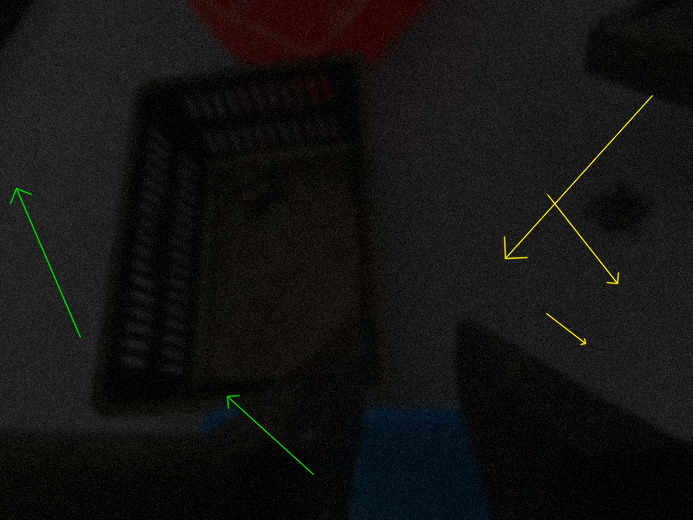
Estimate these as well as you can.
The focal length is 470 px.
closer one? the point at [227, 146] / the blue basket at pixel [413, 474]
blue basket at pixel [413, 474]
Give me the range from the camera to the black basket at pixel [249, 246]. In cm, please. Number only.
24.7
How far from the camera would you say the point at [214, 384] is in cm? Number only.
22.1
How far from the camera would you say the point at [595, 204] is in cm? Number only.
22.9
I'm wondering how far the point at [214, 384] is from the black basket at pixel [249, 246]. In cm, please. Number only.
7.2
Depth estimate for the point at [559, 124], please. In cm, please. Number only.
24.9
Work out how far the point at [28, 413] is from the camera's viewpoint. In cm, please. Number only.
23.4
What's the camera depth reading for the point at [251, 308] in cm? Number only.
23.5
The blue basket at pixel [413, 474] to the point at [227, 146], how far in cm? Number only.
19.1
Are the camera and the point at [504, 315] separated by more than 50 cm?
Nope
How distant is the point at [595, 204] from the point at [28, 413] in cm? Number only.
30.2
